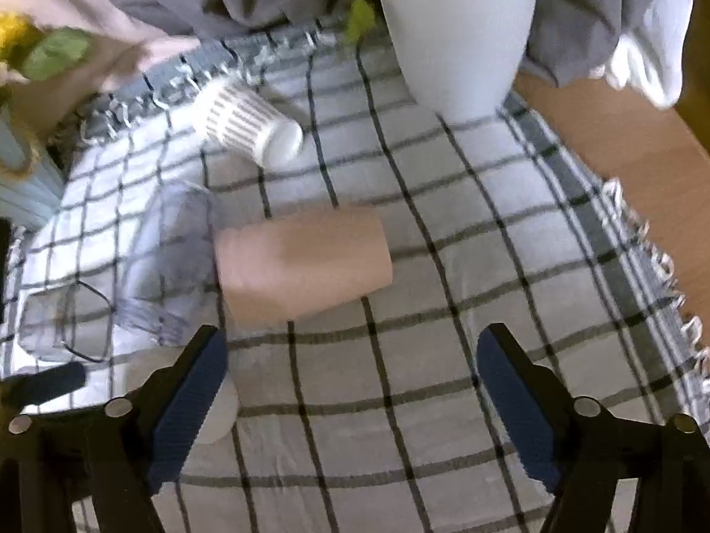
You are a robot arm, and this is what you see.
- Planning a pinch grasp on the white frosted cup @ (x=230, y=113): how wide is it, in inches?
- Approximately 2.1 inches.
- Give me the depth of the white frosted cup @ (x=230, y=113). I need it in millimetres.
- Approximately 318 millimetres.
